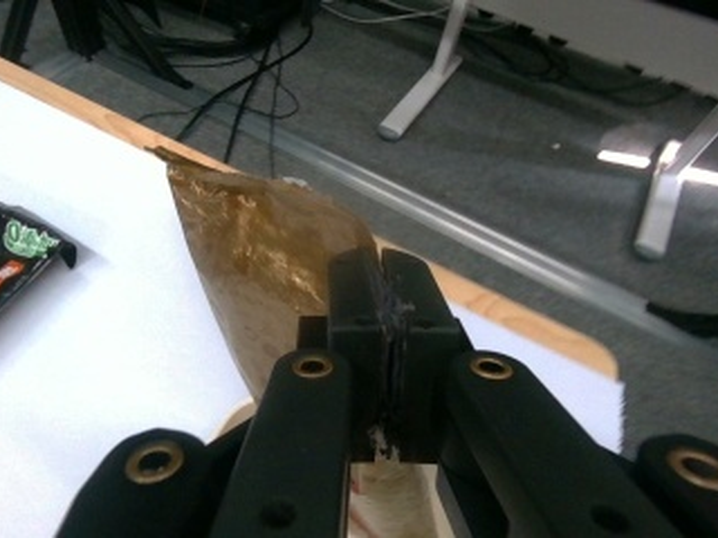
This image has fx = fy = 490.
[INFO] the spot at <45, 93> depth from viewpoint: 44 cm
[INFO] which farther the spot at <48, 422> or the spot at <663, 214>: the spot at <663, 214>
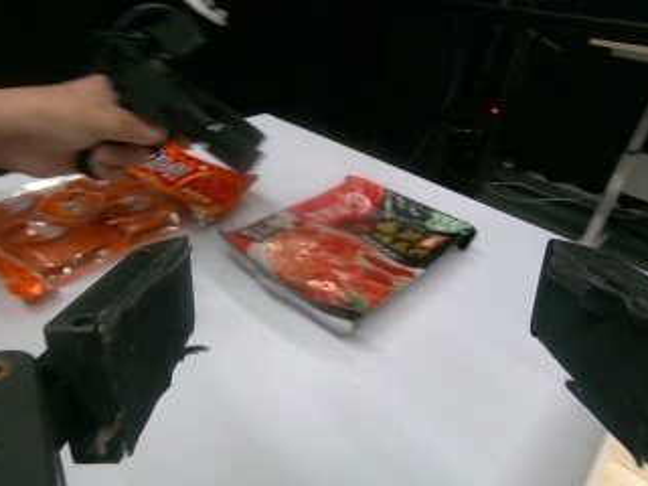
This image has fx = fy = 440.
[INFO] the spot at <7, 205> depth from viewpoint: 40 cm
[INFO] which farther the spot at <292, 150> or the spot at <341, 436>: the spot at <292, 150>
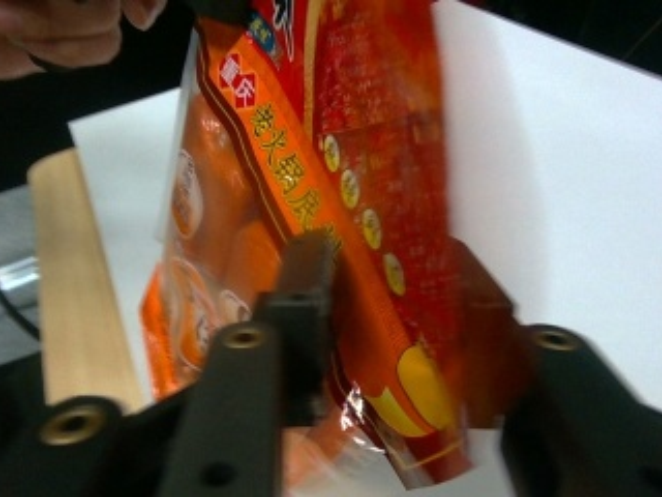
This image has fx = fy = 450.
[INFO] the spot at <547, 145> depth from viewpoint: 36 cm
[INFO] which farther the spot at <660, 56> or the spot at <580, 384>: the spot at <660, 56>
